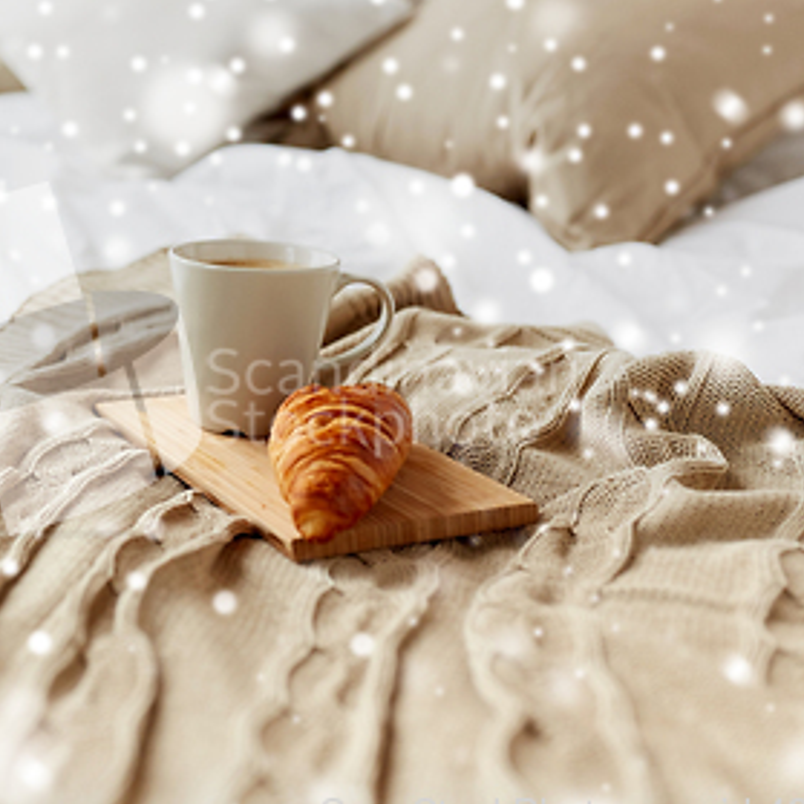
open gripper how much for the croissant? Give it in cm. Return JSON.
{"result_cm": 6.6}
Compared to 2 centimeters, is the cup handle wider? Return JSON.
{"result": true}
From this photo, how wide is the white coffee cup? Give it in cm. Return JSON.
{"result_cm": 10.7}
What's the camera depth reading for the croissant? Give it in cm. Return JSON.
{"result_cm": 67.2}
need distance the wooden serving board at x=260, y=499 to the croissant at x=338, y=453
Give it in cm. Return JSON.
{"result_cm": 5.5}
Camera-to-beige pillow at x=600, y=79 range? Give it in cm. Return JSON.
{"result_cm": 120.1}
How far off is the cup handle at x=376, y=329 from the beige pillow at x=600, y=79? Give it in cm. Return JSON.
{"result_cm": 48.2}
